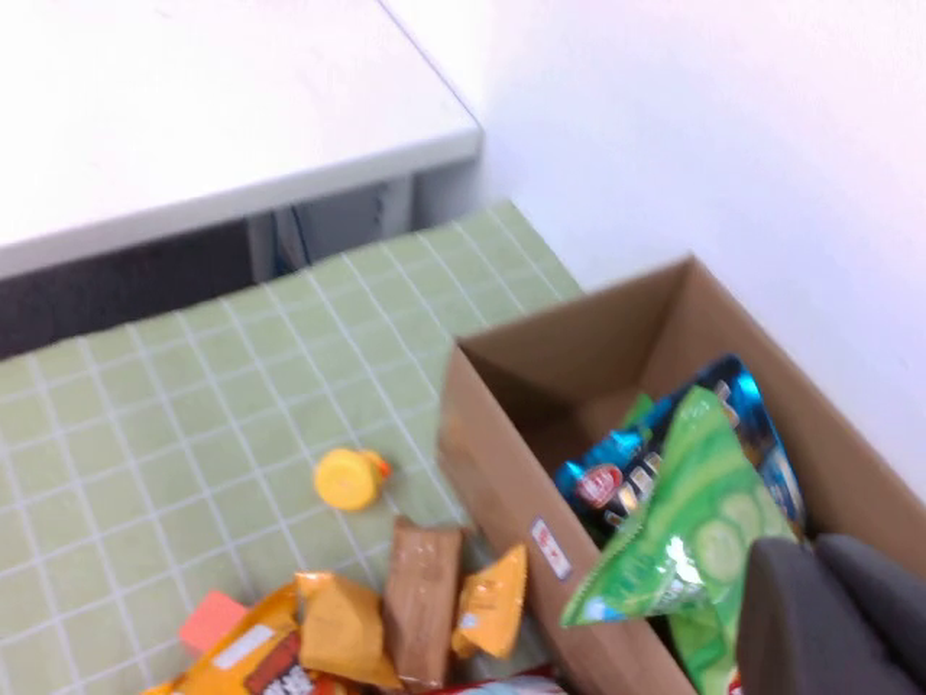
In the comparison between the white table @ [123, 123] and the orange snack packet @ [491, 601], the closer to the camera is the orange snack packet.
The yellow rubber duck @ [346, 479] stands 4 centimeters high.
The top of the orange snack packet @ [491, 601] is 7 centimeters above the table.
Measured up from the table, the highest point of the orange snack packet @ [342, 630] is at 5 centimeters.
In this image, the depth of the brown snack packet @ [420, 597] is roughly 59 centimeters.
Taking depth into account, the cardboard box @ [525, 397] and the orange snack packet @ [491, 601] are 17 centimeters apart.
